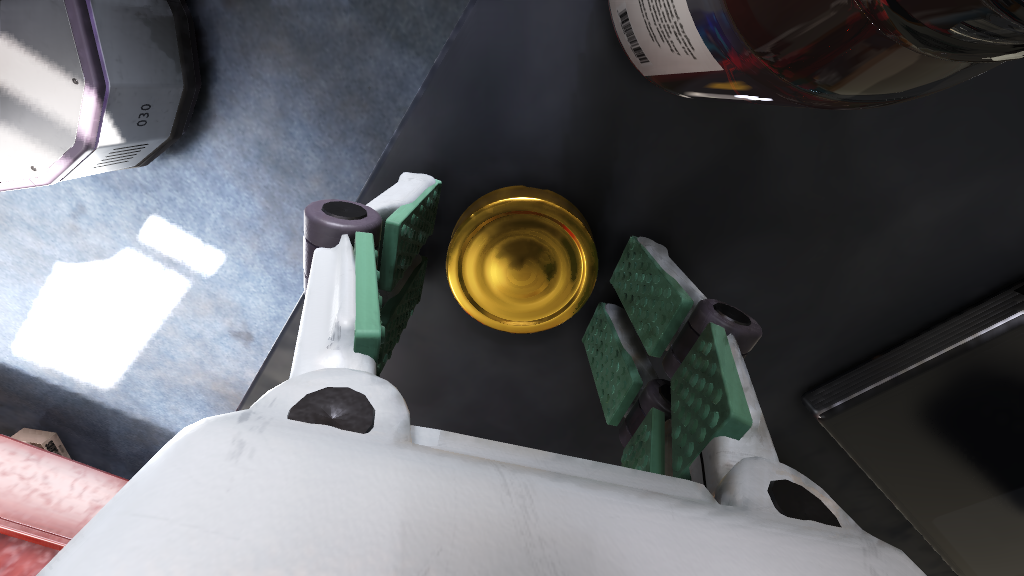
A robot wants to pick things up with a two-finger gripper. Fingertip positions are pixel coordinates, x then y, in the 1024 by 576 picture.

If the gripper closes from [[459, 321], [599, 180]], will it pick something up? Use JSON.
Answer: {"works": true}

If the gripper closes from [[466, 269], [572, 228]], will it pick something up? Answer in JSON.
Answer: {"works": false, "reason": "too_narrow"}

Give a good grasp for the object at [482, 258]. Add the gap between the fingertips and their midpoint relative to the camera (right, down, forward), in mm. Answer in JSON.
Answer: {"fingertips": [[425, 259], [619, 257]], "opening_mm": 78, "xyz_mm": [4, -12, 145]}

